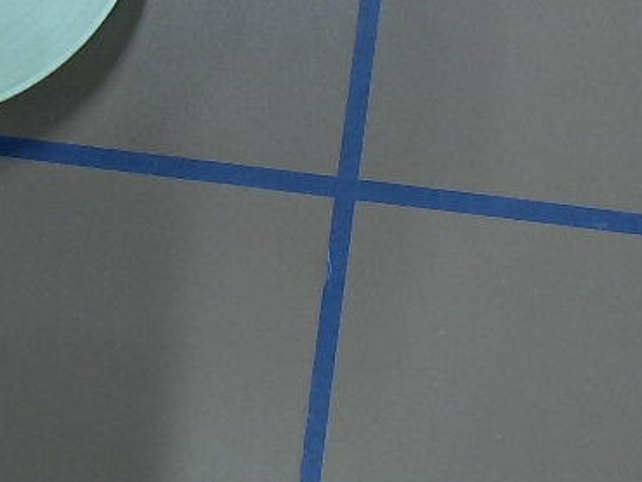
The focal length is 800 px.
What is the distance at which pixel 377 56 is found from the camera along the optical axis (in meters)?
0.40

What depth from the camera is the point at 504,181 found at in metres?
0.41

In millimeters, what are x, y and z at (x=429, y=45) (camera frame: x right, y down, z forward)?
(53, -96, 405)

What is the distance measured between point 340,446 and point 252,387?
0.05 m

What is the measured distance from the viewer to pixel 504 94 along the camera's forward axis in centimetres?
40.7

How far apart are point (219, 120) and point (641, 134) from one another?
20.8 centimetres

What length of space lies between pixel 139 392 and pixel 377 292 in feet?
0.41

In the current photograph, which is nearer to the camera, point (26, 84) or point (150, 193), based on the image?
point (26, 84)

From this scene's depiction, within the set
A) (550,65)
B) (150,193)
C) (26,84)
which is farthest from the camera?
(550,65)

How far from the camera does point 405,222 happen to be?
399mm

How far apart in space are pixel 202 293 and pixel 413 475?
137 mm

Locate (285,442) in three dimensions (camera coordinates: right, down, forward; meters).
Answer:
(-0.017, 0.099, 0.388)

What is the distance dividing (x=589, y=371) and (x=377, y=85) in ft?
0.57

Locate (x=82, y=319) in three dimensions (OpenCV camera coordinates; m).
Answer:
(-0.116, 0.038, 0.380)

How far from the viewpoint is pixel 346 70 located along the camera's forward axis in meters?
0.40

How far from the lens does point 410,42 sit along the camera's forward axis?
40.4 centimetres

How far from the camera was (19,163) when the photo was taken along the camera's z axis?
0.38 meters

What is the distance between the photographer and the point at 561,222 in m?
0.41

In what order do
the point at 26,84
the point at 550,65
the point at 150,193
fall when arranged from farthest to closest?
the point at 550,65
the point at 150,193
the point at 26,84

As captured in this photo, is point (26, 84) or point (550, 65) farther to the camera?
point (550, 65)

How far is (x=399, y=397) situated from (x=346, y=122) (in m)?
0.14

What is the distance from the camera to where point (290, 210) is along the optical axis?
1.290ft
